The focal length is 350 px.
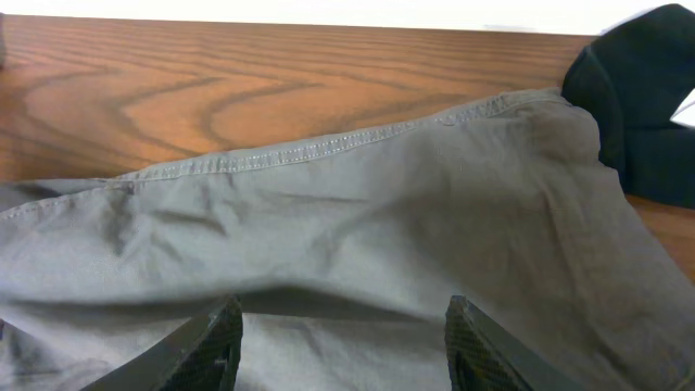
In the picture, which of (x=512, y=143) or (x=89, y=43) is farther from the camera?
(x=89, y=43)

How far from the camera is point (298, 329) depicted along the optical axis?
218 millimetres

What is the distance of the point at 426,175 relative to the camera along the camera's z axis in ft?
0.79

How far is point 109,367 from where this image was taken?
214mm

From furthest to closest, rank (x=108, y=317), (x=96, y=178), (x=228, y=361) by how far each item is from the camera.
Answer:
(x=96, y=178), (x=108, y=317), (x=228, y=361)

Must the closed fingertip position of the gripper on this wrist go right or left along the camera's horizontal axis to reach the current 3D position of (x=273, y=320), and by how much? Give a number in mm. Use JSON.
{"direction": "left", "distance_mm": 45}

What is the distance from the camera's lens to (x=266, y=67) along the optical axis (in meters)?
0.30

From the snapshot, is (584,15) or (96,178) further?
(96,178)

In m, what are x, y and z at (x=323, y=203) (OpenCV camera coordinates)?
(-0.015, 0.007, 0.245)

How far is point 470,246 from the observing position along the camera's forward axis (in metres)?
0.22

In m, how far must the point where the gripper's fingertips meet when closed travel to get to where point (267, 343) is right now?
0.14

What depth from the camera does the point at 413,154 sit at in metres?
0.25

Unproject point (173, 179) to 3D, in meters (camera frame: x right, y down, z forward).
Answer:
(-0.130, -0.011, 0.267)

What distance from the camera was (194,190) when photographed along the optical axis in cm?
25.7

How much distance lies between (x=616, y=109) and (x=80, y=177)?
39.8 cm

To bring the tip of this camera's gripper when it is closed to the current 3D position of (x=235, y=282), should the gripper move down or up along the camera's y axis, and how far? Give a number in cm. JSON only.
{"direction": "down", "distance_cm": 2.3}

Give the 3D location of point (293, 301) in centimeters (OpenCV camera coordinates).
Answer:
(-3.2, 6.9, 22.6)

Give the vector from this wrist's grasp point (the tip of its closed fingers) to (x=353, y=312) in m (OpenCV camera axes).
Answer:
(0.006, 0.038, 0.124)

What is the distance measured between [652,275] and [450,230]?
0.373 ft

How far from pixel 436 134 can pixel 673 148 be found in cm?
14.0

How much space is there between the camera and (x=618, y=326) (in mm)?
193

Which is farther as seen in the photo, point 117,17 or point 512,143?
point 117,17

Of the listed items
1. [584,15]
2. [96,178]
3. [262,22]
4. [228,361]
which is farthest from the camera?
[262,22]

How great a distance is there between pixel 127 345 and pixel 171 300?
1.34 inches

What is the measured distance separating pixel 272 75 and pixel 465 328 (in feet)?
0.86

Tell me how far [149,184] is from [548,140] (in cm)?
28.8

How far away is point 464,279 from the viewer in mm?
214
